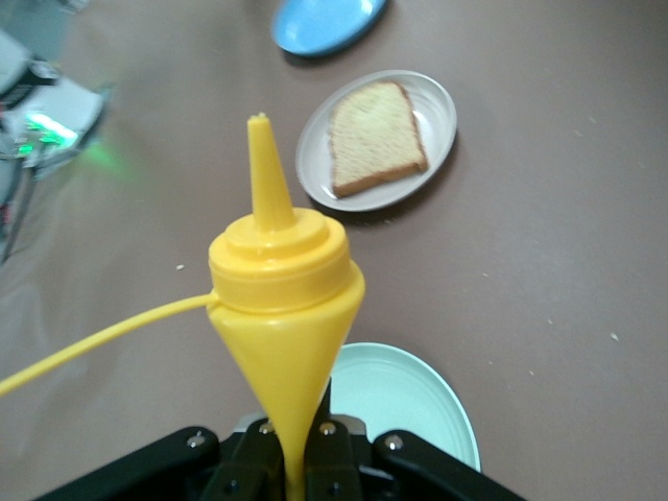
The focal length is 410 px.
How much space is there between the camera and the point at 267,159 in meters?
0.093

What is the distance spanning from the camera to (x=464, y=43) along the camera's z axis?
1.684 ft

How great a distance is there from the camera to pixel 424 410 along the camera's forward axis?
349 mm

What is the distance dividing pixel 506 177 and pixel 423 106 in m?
0.139

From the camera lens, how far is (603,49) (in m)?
0.426

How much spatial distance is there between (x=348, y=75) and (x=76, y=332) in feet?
1.849

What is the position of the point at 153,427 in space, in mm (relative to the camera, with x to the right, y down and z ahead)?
(-219, 210, 479)

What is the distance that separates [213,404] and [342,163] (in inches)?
12.53

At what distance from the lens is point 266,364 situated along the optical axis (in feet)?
0.321

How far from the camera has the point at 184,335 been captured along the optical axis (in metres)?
0.518

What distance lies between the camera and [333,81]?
592mm

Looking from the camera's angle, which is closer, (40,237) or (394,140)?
(394,140)

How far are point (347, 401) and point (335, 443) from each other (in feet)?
0.942

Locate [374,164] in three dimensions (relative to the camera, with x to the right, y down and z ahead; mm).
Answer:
(43, -102, 468)

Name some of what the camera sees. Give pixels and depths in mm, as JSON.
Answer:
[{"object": "bottle", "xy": [284, 292], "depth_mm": 92}]

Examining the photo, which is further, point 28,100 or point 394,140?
point 28,100

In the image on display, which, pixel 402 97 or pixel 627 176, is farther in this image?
pixel 402 97

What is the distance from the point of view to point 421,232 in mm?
431
